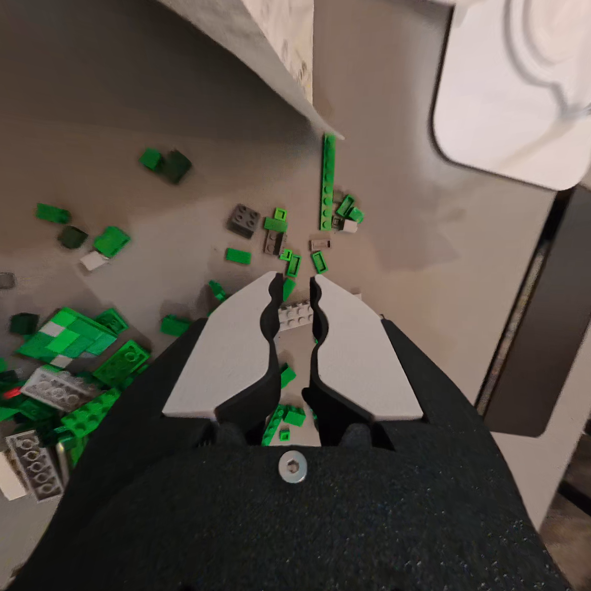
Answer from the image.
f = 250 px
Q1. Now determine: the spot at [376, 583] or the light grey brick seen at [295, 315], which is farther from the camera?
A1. the light grey brick seen at [295, 315]

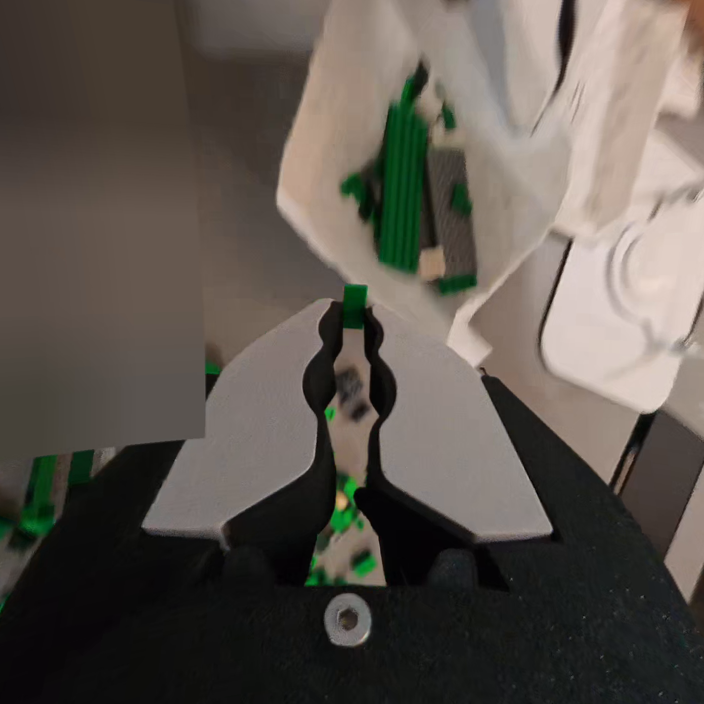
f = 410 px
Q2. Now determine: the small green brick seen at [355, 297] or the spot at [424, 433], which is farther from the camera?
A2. the small green brick seen at [355, 297]

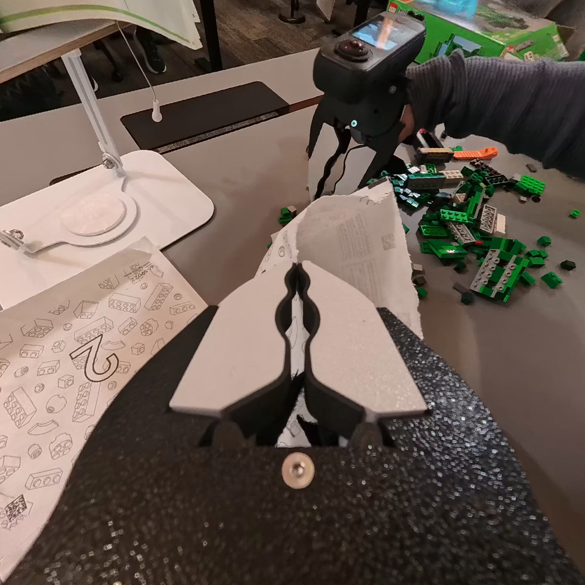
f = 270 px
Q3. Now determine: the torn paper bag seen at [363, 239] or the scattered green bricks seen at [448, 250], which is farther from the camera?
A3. the scattered green bricks

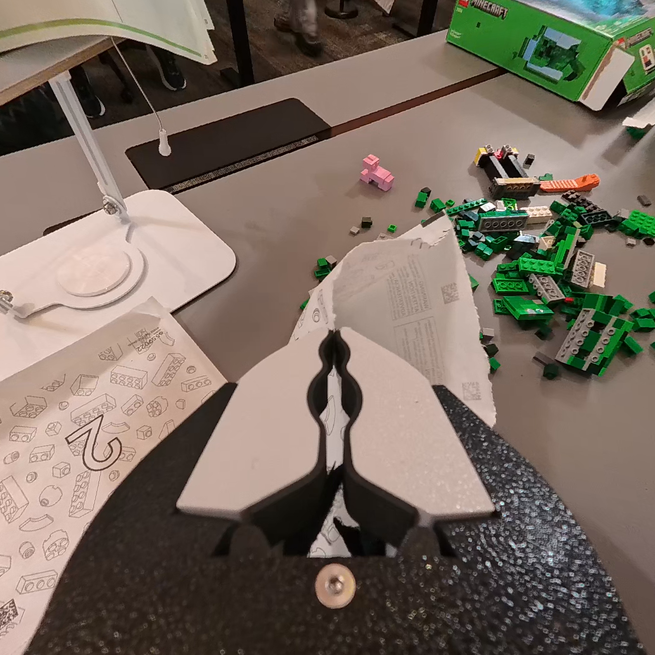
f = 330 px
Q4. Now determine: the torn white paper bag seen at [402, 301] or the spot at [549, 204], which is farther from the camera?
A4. the spot at [549, 204]

